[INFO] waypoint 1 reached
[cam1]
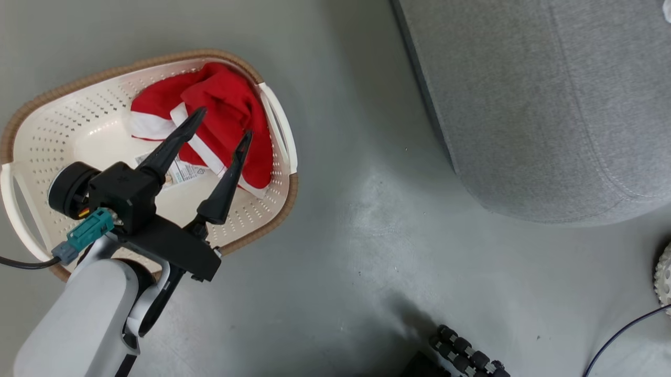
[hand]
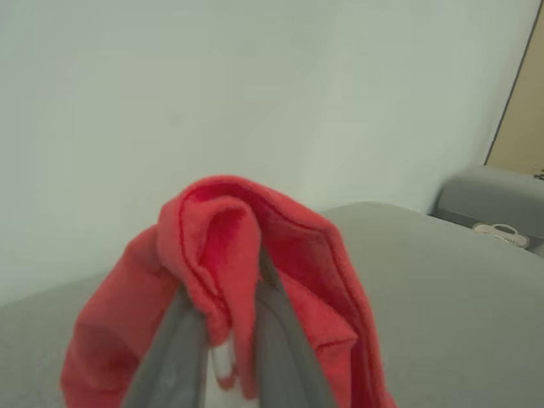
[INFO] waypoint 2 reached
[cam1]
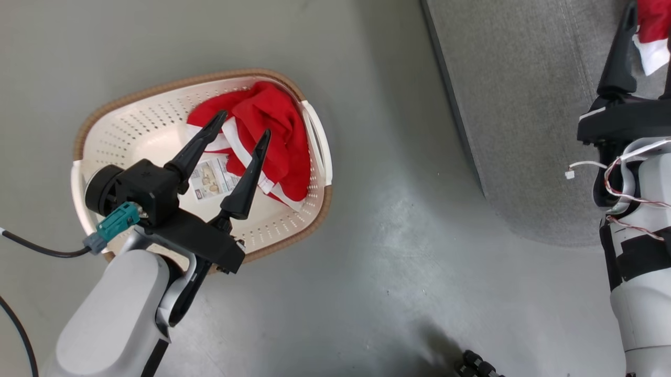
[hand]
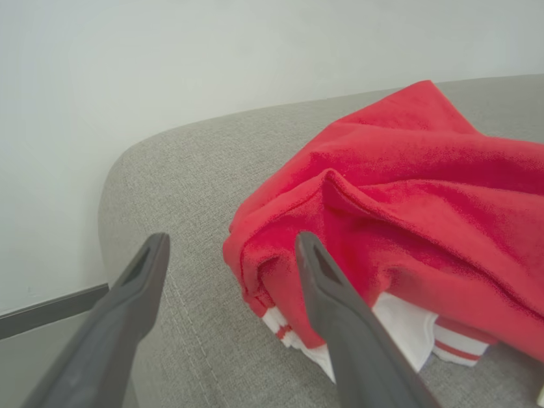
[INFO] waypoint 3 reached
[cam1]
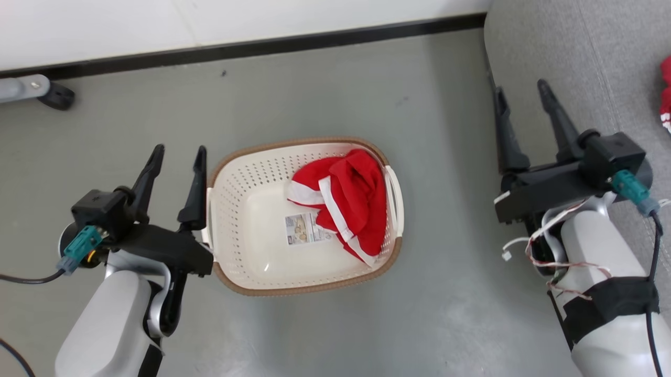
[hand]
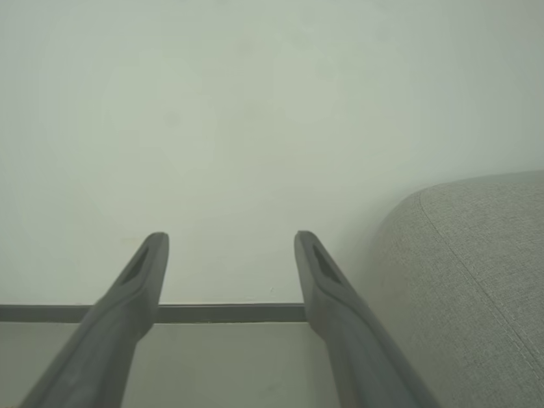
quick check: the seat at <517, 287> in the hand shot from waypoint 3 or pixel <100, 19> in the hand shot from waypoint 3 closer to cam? The seat at <517, 287> in the hand shot from waypoint 3 is nearer the lens.
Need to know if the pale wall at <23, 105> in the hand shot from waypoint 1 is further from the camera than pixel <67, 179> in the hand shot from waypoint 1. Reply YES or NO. NO
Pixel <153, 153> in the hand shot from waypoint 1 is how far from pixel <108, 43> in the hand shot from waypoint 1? Around 14.0 cm.
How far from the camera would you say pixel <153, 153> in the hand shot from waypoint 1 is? 44.3 cm from the camera.
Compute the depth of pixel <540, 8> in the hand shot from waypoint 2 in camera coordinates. Pixel <540, 8> in the hand shot from waypoint 2 sits about 60.6 cm away.
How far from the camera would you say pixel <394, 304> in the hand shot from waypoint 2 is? 14.2 cm from the camera.
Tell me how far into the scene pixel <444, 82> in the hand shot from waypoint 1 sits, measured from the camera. 103.4 cm.
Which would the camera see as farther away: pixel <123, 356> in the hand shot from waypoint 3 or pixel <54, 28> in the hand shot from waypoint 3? Probably pixel <54, 28> in the hand shot from waypoint 3.
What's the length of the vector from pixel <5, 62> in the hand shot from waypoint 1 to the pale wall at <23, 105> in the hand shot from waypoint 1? My estimate is 4.2 cm.
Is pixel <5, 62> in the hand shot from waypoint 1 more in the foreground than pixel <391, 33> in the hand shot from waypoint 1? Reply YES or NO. YES
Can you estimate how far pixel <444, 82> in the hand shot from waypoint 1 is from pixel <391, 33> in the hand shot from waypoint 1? It comes to 37.6 cm.
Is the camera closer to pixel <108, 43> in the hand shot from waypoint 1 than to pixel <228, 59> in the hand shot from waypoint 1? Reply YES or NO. YES
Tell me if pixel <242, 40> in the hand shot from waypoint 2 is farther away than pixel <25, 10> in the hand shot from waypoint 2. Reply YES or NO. YES
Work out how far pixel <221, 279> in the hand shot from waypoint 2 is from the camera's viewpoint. It's about 16.4 cm away.
